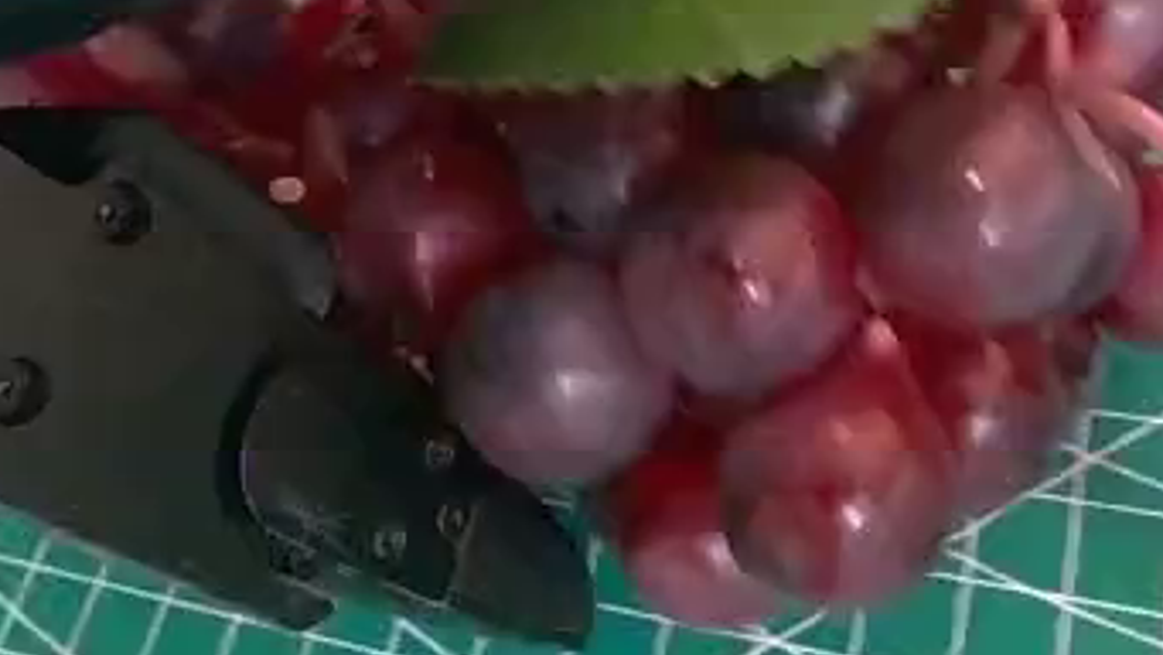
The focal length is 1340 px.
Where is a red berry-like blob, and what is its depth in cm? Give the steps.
Pixel: (738, 267)
Edges: (663, 358), (827, 194)
Size in the image = √((827 - 663)² + (358 - 194)²) = 232 px
True size ≈ 1.8 cm
Distance = focal length × true size / size in the image = 1340 × 1.8 / 232 = 10.4 cm
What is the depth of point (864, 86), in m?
0.106
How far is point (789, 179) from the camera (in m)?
0.103
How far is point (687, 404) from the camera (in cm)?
10.2
